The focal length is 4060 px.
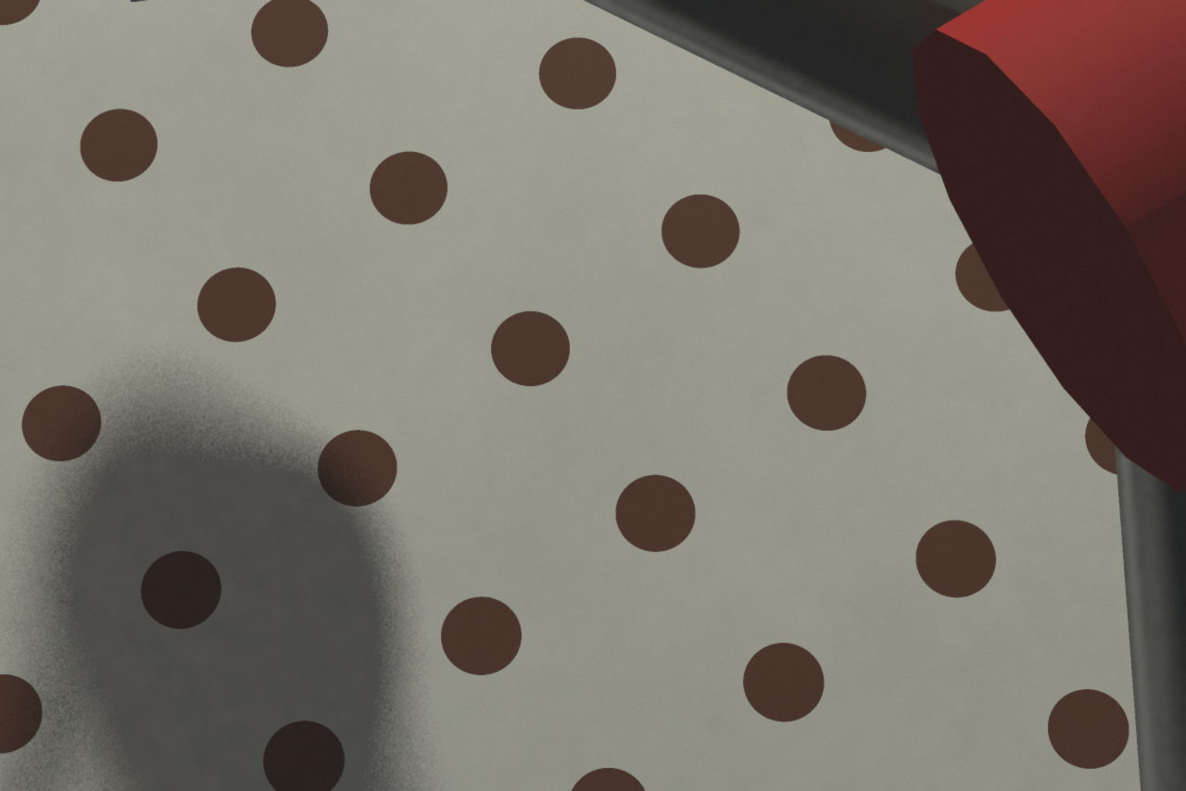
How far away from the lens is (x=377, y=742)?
40.65 inches

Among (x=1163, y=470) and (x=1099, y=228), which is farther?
(x=1163, y=470)

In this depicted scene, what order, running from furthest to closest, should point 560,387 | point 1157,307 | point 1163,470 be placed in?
1. point 560,387
2. point 1163,470
3. point 1157,307

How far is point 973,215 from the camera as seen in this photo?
0.47m

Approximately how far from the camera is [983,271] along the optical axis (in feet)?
3.51

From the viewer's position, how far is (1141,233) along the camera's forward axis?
1.366 ft

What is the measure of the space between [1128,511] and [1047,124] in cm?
10.8

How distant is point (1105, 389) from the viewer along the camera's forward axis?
1.493 ft

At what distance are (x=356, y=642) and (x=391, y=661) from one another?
1.0cm

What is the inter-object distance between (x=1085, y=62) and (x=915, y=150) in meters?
0.07

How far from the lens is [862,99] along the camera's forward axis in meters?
0.49

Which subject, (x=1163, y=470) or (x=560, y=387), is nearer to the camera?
(x=1163, y=470)

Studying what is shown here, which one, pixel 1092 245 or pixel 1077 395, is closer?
pixel 1092 245

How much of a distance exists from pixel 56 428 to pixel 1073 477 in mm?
265

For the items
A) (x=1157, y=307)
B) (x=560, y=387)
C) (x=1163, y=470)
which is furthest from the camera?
(x=560, y=387)

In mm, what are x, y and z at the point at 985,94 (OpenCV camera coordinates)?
(42, -32, 435)

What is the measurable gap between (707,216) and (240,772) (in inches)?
7.55

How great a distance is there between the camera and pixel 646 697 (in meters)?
1.04

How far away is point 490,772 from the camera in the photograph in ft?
3.38

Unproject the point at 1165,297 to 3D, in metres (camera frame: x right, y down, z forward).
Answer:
(0.059, -0.010, 0.418)

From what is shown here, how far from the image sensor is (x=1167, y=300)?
1.370 ft

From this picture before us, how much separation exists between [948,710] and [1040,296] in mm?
584

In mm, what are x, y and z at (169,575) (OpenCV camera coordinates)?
(-109, 46, 1046)
